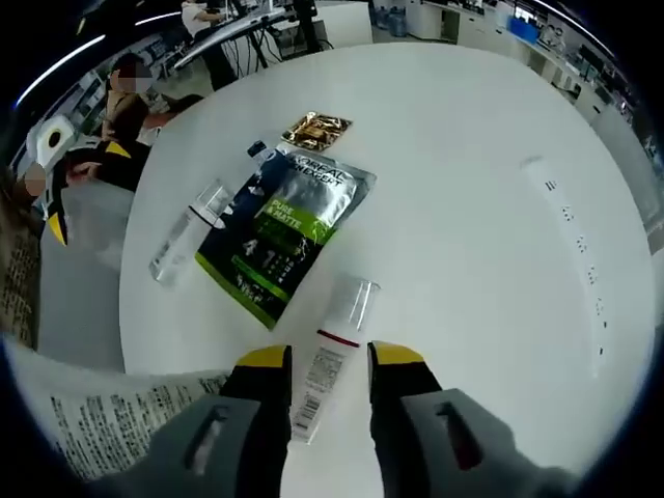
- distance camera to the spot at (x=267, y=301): 16.3 cm
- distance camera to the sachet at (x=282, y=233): 18.1 cm
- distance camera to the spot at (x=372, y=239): 17.0 cm
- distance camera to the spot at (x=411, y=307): 14.6 cm
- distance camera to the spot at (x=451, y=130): 20.1 cm
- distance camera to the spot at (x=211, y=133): 27.7 cm
